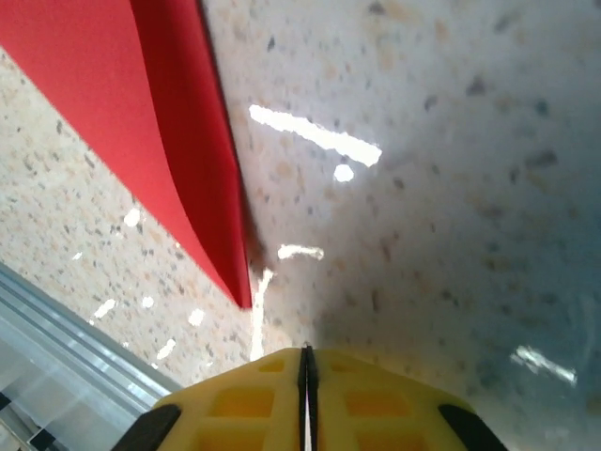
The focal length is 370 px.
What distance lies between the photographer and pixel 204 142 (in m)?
0.07

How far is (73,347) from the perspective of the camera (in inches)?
8.75

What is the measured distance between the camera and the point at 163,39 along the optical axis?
6.4cm

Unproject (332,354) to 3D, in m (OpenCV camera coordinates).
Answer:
(0.007, 0.029, 0.084)

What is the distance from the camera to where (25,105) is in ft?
0.34

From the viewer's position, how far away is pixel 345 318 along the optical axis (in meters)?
0.08

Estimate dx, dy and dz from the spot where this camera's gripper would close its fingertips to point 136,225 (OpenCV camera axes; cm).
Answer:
(-5.0, -3.6, 1.5)

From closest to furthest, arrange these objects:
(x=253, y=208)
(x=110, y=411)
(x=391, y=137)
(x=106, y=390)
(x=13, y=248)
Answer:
(x=391, y=137) → (x=253, y=208) → (x=13, y=248) → (x=106, y=390) → (x=110, y=411)

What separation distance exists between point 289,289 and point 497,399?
0.162 ft

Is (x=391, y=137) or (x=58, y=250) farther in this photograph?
(x=58, y=250)

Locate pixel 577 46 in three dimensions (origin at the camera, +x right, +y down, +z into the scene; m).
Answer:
(0.030, -0.020, 0.040)

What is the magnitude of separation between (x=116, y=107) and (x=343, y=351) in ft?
0.25

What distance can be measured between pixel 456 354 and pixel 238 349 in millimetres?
69

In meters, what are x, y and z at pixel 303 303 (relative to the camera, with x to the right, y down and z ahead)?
(0.000, 0.018, 0.088)

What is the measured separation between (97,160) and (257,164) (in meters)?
0.06

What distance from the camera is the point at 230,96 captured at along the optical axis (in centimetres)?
6.7

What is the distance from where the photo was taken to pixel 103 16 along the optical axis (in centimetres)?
6.8

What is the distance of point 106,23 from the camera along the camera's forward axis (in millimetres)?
68

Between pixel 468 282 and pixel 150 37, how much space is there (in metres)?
0.07

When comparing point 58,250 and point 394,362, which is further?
point 58,250

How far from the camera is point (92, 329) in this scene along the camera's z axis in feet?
0.61

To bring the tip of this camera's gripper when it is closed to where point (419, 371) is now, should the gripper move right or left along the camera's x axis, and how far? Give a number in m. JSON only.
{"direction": "right", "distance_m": 0.025}

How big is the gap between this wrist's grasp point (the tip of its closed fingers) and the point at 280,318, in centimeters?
1.4

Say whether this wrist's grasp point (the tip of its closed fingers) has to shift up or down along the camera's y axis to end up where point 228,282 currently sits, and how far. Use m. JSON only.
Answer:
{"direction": "up", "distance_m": 0.023}

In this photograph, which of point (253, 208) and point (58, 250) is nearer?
point (253, 208)

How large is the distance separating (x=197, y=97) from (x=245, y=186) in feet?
0.06

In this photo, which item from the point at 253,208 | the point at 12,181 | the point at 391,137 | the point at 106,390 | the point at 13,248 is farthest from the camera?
the point at 106,390
